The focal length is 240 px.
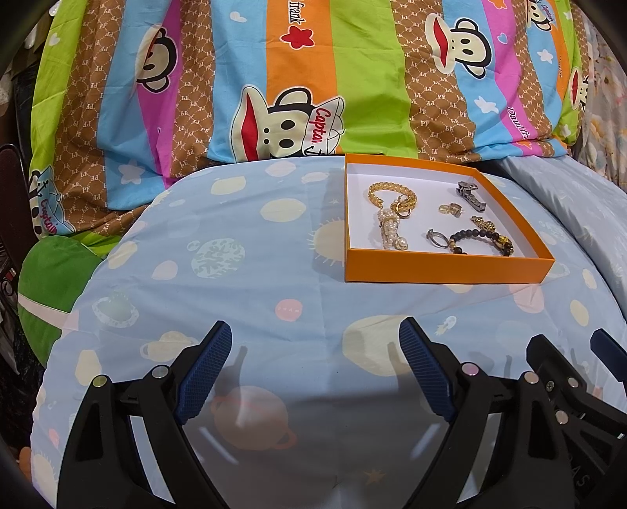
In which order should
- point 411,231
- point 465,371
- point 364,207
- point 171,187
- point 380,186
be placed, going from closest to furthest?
point 465,371 → point 411,231 → point 364,207 → point 380,186 → point 171,187

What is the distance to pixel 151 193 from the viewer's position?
42.3 cm

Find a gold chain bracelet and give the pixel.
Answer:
(382, 191)

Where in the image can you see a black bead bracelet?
(484, 239)

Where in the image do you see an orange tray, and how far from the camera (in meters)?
(443, 269), 0.161 meters

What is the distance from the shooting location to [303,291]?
0.577 ft

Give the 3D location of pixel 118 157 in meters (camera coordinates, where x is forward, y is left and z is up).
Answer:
(0.350, 0.408, 0.203)

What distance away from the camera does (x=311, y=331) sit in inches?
5.93

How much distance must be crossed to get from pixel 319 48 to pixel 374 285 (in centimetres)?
46.7

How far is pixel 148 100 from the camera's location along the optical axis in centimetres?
36.9

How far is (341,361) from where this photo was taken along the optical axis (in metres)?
0.134

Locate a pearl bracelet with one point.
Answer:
(392, 231)

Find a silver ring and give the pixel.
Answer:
(436, 238)

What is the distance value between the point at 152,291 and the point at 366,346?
0.181 metres

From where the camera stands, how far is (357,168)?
1.050 feet

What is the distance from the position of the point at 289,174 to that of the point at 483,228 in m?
0.264

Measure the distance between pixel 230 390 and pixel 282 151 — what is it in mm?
393

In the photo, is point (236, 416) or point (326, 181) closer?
point (236, 416)

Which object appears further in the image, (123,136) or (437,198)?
(123,136)

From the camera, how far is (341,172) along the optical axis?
327mm

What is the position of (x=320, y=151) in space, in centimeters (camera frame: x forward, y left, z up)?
(39.8, -1.2, 18.1)

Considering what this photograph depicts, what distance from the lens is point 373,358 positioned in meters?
0.133

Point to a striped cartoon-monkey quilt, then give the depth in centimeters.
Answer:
(314,78), 36.5 centimeters
